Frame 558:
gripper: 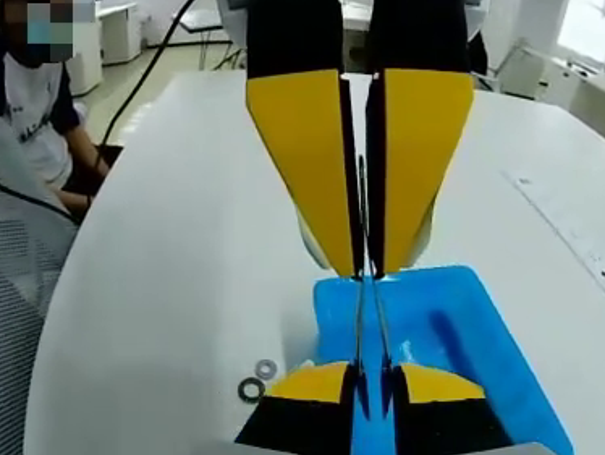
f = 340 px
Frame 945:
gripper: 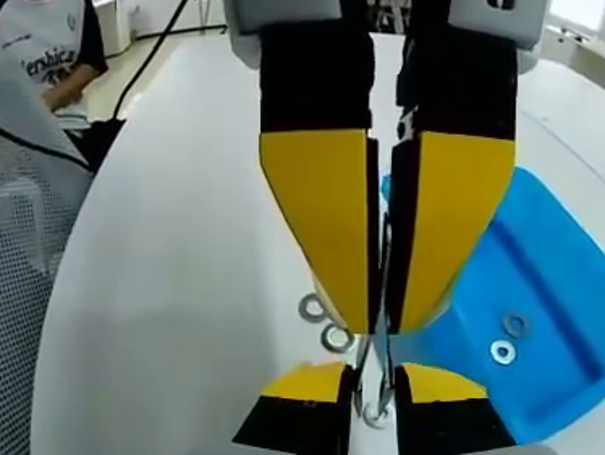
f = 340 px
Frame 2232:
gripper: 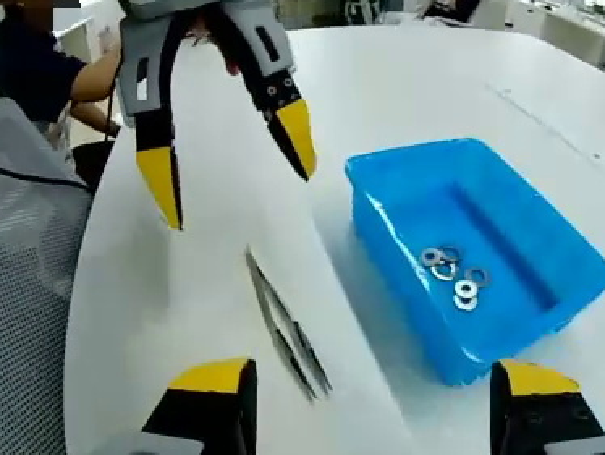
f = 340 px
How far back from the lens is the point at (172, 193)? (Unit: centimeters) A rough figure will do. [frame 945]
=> approximately 27 cm
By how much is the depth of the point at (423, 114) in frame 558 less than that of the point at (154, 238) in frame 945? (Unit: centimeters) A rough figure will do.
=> 17 cm
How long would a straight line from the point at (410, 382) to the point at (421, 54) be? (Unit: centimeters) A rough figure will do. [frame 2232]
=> approximately 63 cm
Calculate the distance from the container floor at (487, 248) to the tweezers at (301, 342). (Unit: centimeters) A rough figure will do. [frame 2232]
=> approximately 15 cm
